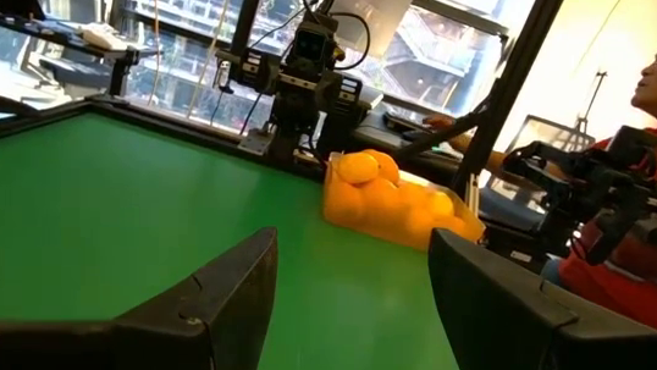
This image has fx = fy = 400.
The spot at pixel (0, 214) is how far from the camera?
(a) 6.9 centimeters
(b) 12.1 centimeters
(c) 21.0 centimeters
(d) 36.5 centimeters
(d)
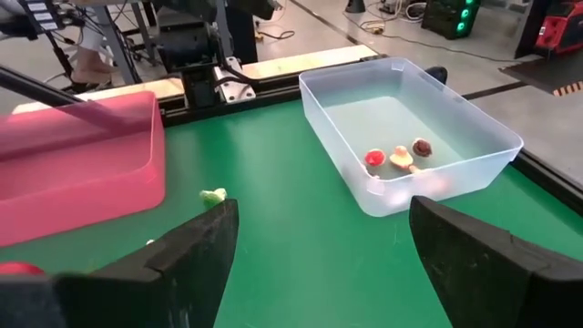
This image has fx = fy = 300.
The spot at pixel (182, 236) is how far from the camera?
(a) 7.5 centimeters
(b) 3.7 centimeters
(a)
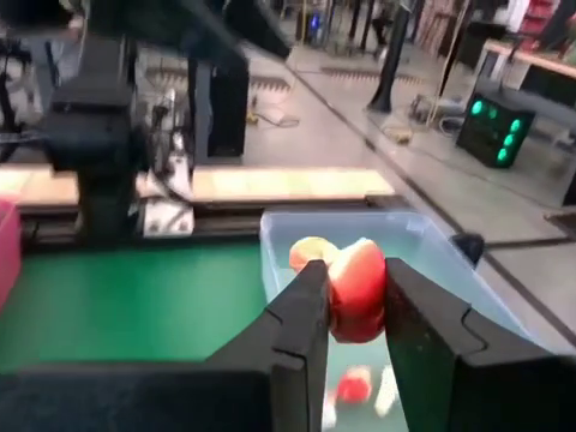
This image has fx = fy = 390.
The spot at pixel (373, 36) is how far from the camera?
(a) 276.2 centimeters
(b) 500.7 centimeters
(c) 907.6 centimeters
(b)
